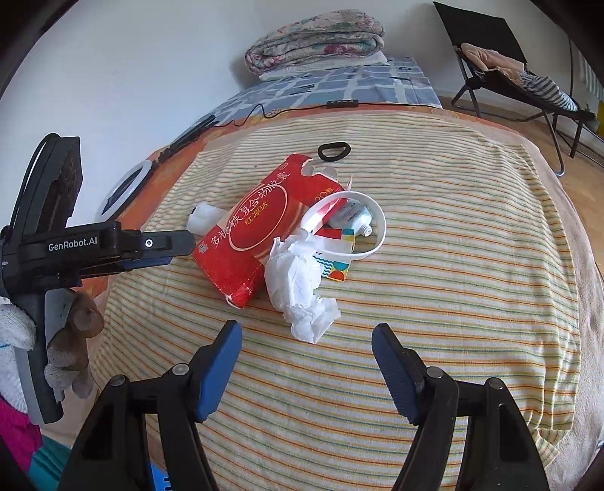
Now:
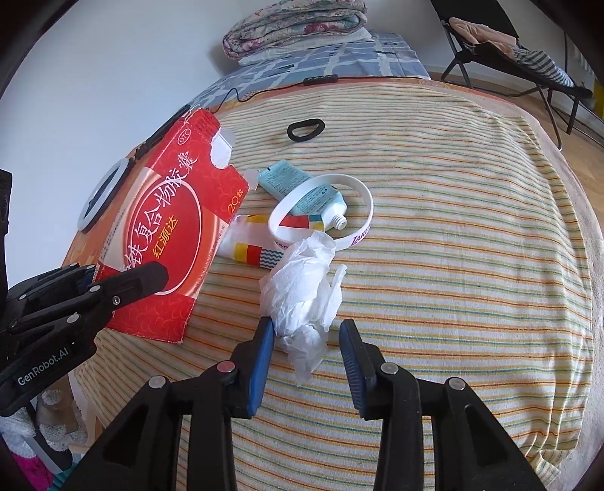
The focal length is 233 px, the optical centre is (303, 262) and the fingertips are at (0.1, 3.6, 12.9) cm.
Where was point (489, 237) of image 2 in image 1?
[486, 247]
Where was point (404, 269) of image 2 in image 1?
[416, 269]
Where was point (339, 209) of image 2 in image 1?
[365, 219]
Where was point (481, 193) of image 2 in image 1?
[480, 212]
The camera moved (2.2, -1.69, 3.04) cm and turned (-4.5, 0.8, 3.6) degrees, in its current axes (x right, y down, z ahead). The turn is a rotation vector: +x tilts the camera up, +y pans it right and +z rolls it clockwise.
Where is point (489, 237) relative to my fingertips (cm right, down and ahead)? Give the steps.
In image 1: (486, 247)
Lens distortion: large, but it has little effect on this depth
Corrected for the turn = (486, 247) rotated by (4.5, -0.8, -3.6) degrees = (481, 217)
Shift in y = 217 - 237 = -20 px
Pixels from centre = 217 - 262 = -45 px
Depth = (focal length * move down - pixels from centre * move ahead) / shift = (233 * (-1.69) - (-45) * 3.04) / (-20) = (-393.77 - (-136.8)) / (-20) = -256.97 / (-20) = 12.8 cm
Right of the camera ≈ 13.5 cm
Down from the camera ≈ -1.8 cm
From the fingertips = (right, down, depth) - fingertips = (13.5, -1.8, 12.8) - (0.1, 3.6, 12.9) = (13.4, -5.4, -0.1) cm
Is that point where the fingertips would close? no
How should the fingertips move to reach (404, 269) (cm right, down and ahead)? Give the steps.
In image 1: (416, 269)
Lens distortion: small
Corrected for the turn = (416, 269) rotated by (4.5, -0.8, -3.6) degrees = (412, 244)
Shift in y = 244 - 269 = -25 px
Pixels from centre = 244 - 262 = -18 px
Depth = (focal length * move down - pixels from centre * move ahead) / shift = (233 * (-1.69) - (-18) * 3.04) / (-25) = (-393.77 - (-54.72)) / (-25) = -339.05 / (-25) = 13.6 cm
Right of the camera ≈ 6.3 cm
Down from the camera ≈ 0.4 cm
From the fingertips = (right, down, depth) - fingertips = (6.3, 0.4, 13.6) - (0.1, 3.6, 12.9) = (6.2, -3.2, 0.7) cm
Is that point where the fingertips would close? no
